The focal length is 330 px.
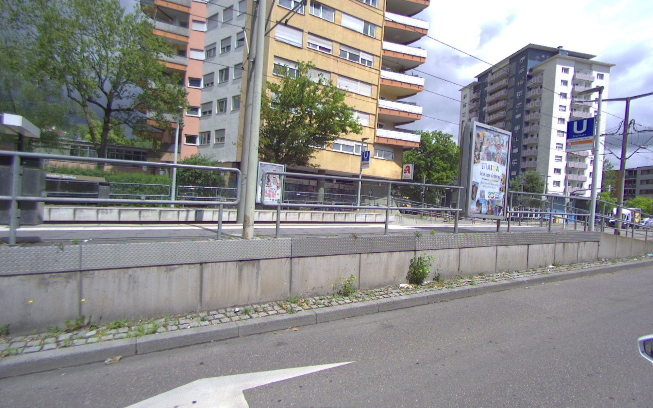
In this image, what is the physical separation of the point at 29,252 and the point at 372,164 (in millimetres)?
30919

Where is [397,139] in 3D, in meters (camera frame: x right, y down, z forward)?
(6.77, -6.39, 33.38)

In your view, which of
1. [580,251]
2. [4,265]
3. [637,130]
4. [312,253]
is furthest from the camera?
[637,130]

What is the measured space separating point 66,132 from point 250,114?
3681cm

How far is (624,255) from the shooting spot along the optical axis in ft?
33.6

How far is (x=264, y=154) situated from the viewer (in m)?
27.7

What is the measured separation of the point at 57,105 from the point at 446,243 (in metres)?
33.4

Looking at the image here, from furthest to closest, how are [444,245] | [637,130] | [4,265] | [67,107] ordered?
1. [67,107]
2. [637,130]
3. [444,245]
4. [4,265]

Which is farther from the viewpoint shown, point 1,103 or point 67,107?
point 67,107

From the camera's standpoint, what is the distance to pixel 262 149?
80.9ft

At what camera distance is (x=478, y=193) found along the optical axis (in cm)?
699

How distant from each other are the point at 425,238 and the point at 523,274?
246cm

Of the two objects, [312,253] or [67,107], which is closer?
[312,253]

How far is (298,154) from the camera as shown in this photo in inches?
1039

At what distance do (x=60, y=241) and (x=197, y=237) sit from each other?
4.52 ft

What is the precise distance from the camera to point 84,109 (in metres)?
25.2

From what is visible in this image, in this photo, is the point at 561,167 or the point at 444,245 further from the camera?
the point at 561,167

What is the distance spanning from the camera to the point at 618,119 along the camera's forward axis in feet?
80.0

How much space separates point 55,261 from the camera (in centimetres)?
335

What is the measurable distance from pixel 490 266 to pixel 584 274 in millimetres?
2526

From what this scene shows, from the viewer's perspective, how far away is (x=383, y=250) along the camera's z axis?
5.57 metres

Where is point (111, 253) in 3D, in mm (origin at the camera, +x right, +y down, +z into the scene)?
(-2344, 490, 3613)

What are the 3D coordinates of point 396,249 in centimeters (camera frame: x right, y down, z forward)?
(117, 71, 579)
